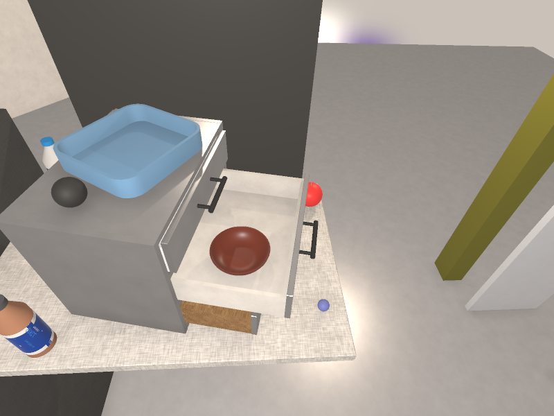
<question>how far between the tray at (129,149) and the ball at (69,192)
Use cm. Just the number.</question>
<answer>18.5</answer>
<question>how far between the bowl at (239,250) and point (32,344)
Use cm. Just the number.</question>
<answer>44.8</answer>
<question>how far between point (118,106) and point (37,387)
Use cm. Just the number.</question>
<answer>98.1</answer>
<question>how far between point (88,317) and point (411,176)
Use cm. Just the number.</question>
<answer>249.2</answer>
